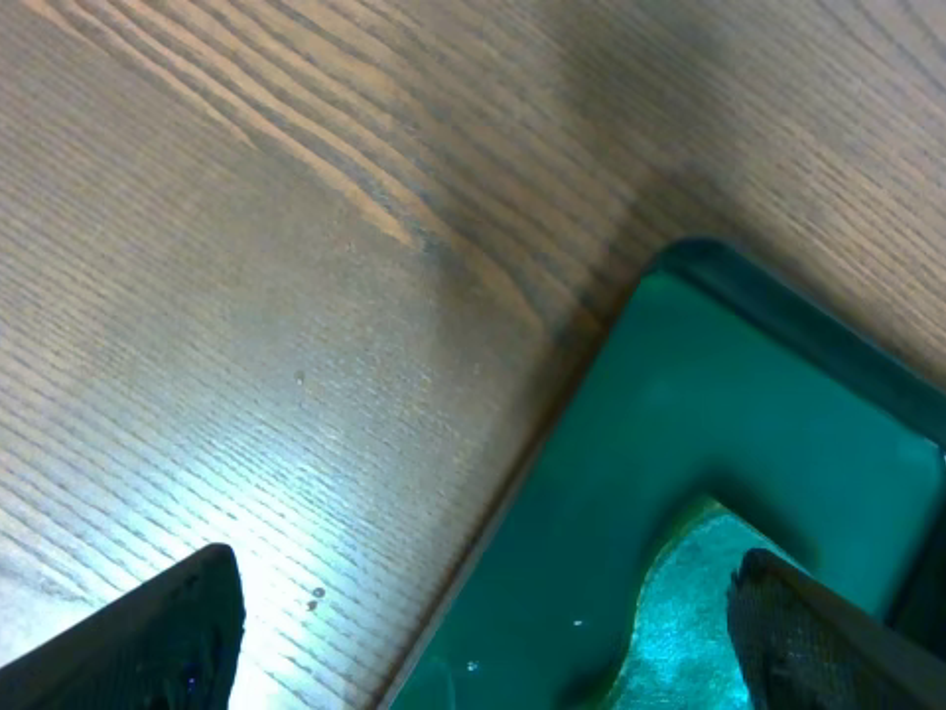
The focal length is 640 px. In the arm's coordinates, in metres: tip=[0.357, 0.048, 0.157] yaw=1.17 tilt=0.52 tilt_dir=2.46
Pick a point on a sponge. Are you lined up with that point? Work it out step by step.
Sponge: at (690, 612)
Spot straight below the gripper: (422, 454)
Error right in the picture ≈ 0.102 m
Error up in the picture ≈ -0.059 m
Picture right, in the arm's axes = (cos(yaw), sin(yaw)) = (cos(1.17), sin(1.17)) = (0.390, 0.921)
Picture up, in the arm's axes = (-sin(yaw), cos(yaw)) = (-0.921, 0.390)
Move = error right × picture right + error up × picture up = 0.102 × (0.390, 0.921) + (-0.059) × (-0.921, 0.390) = (0.094, 0.071) m
New position = tip + move = (0.357, 0.048) + (0.094, 0.071) = (0.451, 0.119) m
Distance to move = √(0.094² + 0.071²) = 0.118 m
Lined up (within 0.02 m)? 0.118 ≥ 0.02, so no
